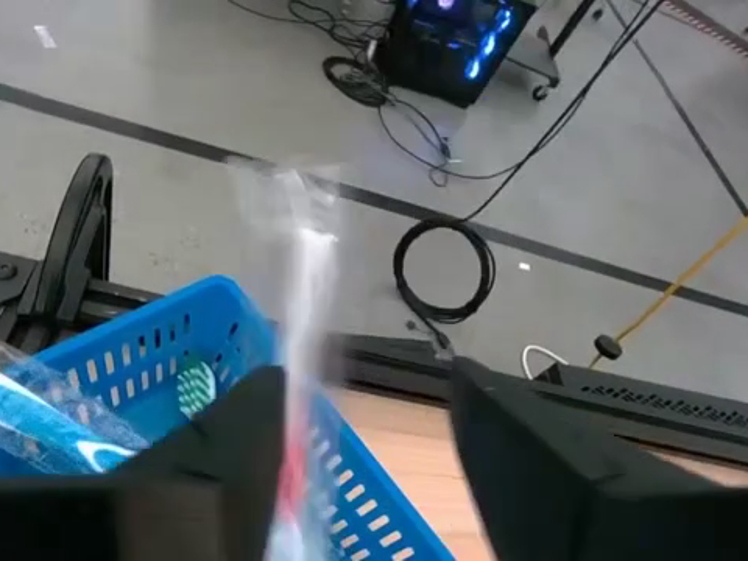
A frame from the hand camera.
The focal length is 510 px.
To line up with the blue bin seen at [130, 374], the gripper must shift left.
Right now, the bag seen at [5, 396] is 12.8 cm from the gripper tips.
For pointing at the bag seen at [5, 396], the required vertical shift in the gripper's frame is down.
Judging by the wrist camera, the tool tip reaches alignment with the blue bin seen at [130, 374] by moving down.
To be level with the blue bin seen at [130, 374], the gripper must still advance 9.2 cm.
